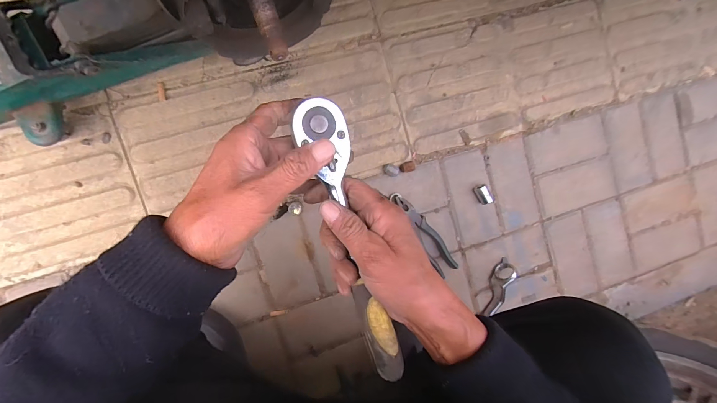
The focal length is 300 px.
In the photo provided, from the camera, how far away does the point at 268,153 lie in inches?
9.10

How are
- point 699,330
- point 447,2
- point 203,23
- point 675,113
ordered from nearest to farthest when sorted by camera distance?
point 203,23, point 447,2, point 675,113, point 699,330

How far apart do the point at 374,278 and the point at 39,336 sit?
196mm

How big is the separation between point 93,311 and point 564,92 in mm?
813

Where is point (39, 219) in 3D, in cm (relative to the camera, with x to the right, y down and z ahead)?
(-53.7, 3.1, 51.2)

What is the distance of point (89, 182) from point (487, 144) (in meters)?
0.74

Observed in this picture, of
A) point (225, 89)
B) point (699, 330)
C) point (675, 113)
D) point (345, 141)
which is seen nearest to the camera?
point (345, 141)

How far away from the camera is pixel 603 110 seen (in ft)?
2.24

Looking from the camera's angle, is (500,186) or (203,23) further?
(500,186)

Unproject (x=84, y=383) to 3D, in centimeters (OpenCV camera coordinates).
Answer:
(-14.8, 9.8, 16.4)

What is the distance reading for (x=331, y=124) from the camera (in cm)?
24.2

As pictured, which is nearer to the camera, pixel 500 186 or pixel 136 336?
pixel 136 336

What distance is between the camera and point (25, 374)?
0.16 m

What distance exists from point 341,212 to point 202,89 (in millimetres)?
452

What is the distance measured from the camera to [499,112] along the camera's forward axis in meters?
0.64

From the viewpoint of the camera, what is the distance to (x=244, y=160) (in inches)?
8.05

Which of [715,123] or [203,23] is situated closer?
[203,23]

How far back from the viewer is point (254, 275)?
0.57 metres

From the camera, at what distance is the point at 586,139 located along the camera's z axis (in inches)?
26.32

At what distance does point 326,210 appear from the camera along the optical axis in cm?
24.2

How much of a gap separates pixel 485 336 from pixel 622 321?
190mm

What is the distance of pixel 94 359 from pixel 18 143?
1.846ft

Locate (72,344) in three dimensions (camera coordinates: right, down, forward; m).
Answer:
(-0.154, 0.077, 0.164)
